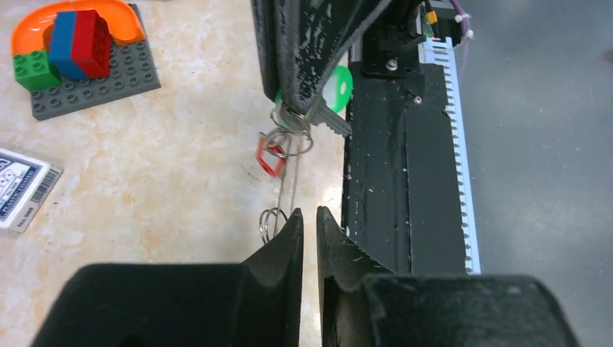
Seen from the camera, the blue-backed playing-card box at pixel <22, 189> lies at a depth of 28 cm.
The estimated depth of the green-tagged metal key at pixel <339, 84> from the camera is 14 cm.
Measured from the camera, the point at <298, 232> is 11 cm away.
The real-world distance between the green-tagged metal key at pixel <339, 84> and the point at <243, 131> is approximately 21 cm.
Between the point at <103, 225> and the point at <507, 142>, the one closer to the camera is the point at <103, 225>.
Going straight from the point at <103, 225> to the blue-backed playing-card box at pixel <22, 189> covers 7 cm.
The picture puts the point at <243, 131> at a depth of 34 cm.
